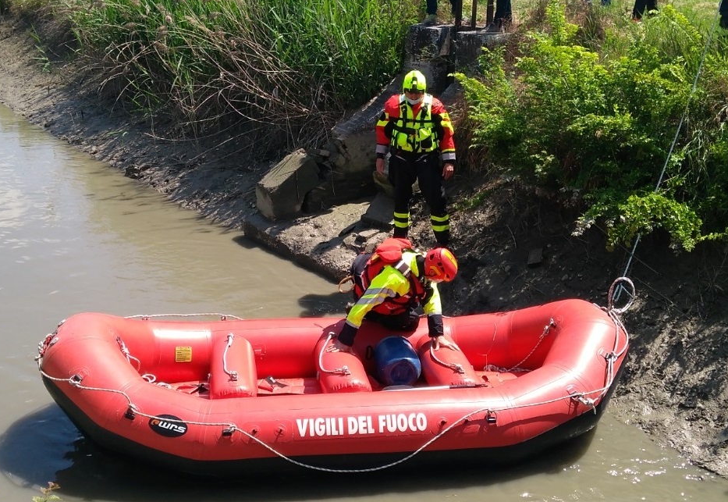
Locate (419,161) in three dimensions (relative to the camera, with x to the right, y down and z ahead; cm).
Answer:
(46, -75, 746)

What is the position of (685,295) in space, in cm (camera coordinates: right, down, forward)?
(229, 32, 649)

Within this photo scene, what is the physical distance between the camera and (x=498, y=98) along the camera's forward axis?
7.60 meters

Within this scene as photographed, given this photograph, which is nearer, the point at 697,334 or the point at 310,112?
the point at 697,334

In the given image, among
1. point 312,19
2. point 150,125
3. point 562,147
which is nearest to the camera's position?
point 562,147

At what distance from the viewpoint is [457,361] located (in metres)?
5.85

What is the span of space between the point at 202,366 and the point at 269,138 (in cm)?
463

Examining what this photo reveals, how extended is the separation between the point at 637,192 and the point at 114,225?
213 inches

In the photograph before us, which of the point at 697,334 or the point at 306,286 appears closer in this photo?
the point at 697,334

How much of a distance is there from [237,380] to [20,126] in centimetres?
885

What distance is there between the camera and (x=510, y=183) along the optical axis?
7737 mm

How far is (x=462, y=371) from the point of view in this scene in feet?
19.0

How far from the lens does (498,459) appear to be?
544cm

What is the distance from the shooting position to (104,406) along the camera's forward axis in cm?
522

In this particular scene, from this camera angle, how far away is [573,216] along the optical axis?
23.9 feet

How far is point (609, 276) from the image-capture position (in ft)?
22.7

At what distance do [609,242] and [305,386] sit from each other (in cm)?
236

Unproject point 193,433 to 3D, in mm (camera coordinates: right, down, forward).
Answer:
(-986, 1059, 5149)

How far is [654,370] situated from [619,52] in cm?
291

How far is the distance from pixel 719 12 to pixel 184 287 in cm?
526

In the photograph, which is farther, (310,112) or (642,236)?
(310,112)

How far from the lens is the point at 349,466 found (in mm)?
5283

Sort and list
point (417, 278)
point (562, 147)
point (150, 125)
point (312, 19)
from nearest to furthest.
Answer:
point (417, 278) → point (562, 147) → point (312, 19) → point (150, 125)
